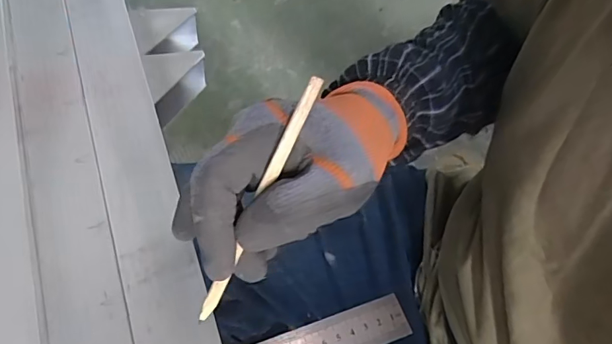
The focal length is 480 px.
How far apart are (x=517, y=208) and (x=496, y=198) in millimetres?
25

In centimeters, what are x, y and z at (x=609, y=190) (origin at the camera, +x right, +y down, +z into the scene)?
(14.6, 0.9, 23.0)

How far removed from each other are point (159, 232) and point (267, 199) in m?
0.124

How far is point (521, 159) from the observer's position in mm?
285

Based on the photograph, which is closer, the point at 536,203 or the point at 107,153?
the point at 536,203

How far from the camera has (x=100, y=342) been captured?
0.950 feet

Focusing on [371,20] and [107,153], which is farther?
[371,20]

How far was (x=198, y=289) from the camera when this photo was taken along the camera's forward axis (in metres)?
0.315

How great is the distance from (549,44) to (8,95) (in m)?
0.388

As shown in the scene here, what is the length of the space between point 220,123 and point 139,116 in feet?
2.512

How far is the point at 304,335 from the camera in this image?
307mm

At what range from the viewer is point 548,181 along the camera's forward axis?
0.265m

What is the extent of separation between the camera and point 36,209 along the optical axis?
12.75 inches

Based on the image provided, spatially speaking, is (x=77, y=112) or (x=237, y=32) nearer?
(x=77, y=112)

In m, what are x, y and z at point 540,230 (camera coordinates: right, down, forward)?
(0.137, 0.034, 0.278)

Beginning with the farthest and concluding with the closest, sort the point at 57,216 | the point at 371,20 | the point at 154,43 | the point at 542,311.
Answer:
the point at 371,20, the point at 154,43, the point at 57,216, the point at 542,311

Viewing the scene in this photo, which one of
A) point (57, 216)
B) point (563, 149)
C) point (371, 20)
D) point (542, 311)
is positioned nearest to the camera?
point (563, 149)

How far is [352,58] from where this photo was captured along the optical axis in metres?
1.365

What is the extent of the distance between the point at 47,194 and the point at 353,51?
3.734 feet

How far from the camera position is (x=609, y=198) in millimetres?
230

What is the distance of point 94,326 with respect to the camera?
0.963 feet

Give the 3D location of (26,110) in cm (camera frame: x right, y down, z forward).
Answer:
(-21.5, -4.7, 36.7)

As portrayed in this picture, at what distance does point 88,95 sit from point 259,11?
107.4 centimetres
